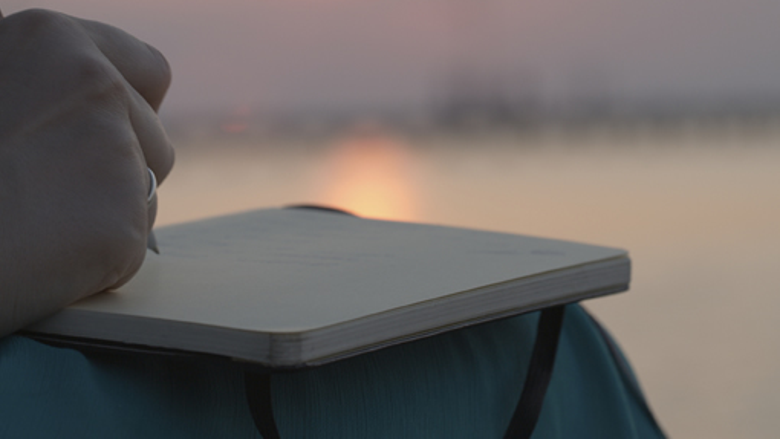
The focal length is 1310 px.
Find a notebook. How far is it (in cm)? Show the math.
Location: (329, 286)
Edges: (22, 332), (627, 263)
Size in pixels = sqrt((627 - 22)^2 + (332 - 263)^2) = 609 px
Real size: about 18.7 cm
Distance = focal length * real size / size in pixels = 1310 * 18.7 / 609 = 40.2 cm
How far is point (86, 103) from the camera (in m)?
0.377
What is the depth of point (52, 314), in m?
0.378
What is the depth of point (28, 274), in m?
0.358
